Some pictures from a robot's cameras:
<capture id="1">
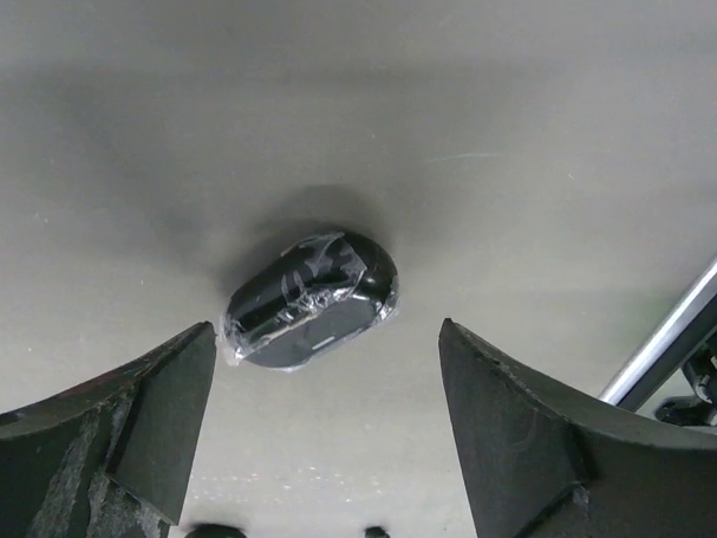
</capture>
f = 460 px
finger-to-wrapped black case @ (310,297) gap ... 15 mm
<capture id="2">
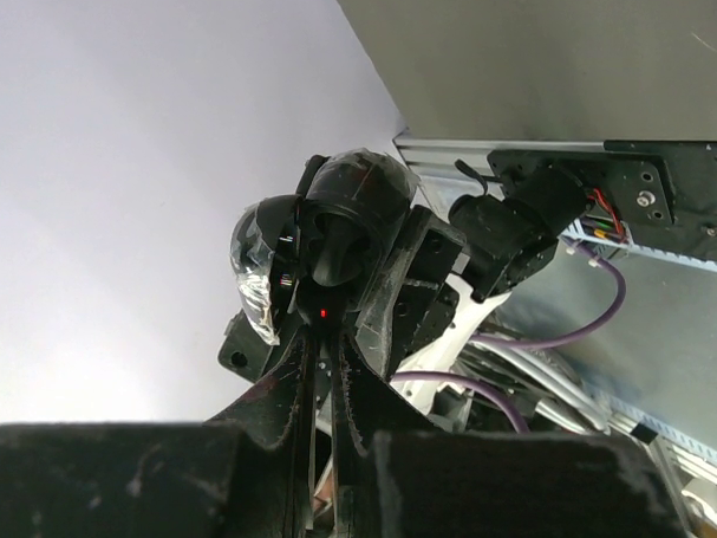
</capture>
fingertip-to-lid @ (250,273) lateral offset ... left by 16 mm
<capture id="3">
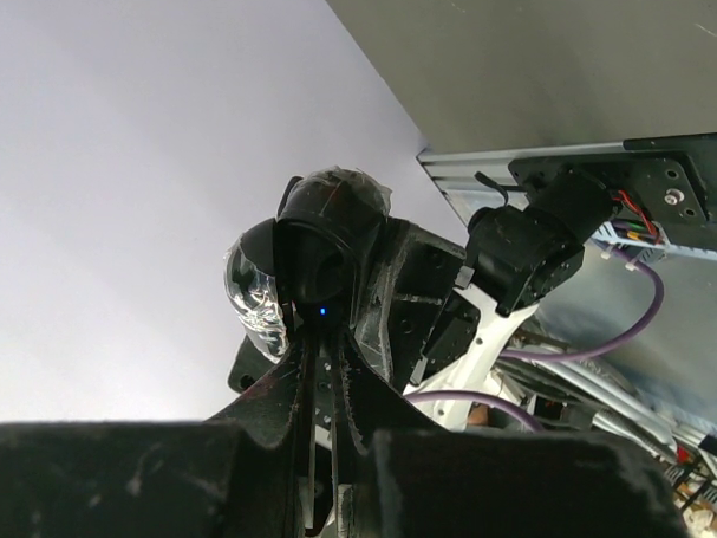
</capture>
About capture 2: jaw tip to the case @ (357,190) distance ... 60 mm
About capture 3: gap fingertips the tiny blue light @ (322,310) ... 8 mm
